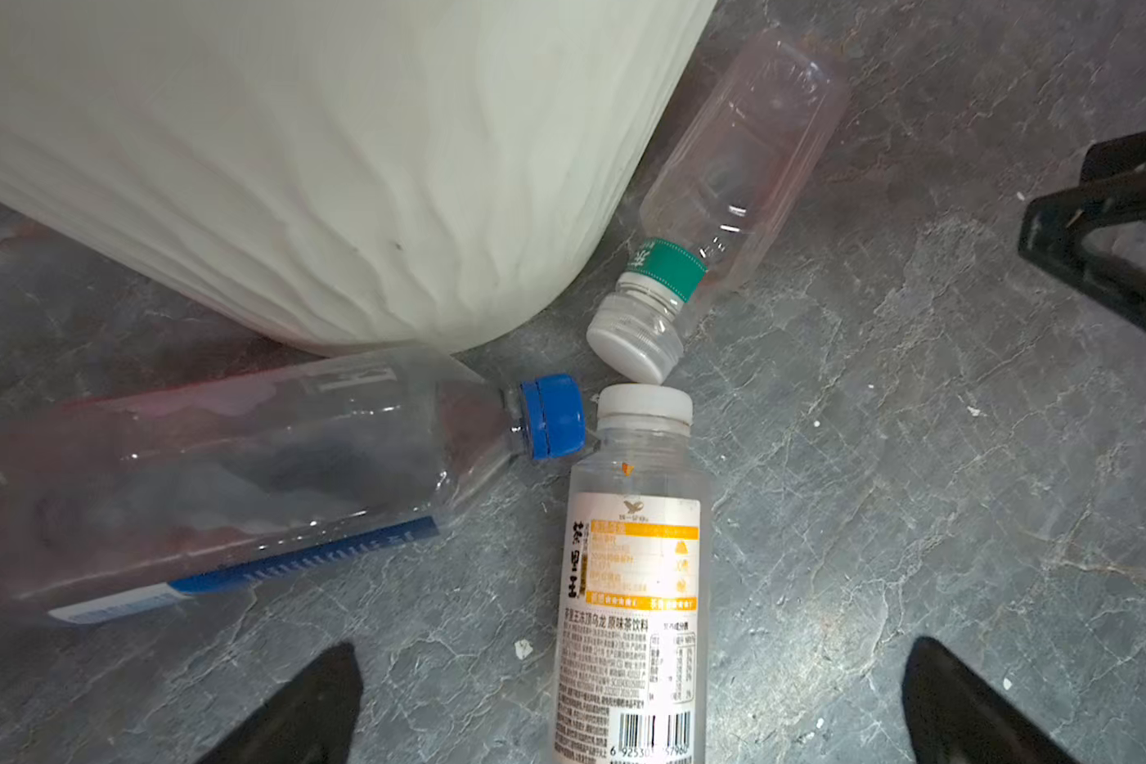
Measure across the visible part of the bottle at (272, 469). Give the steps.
Real size ≈ 6.0 cm
Edge pixels: (248, 375), (298, 568)
Size in pixels = √((298 - 248)² + (568 - 375)²) = 199 px
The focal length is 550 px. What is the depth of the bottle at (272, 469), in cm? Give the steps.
Depth = focal length · real size / size in pixels = 550 · 6.0 / 199 = 16.6 cm
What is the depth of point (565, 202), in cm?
15.0
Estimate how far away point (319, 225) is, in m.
0.108
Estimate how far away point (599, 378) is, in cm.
26.2
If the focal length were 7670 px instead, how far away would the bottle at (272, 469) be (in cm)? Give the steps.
Depth = focal length · real size / size in pixels = 7670 · 6.0 / 199 = 231.3 cm
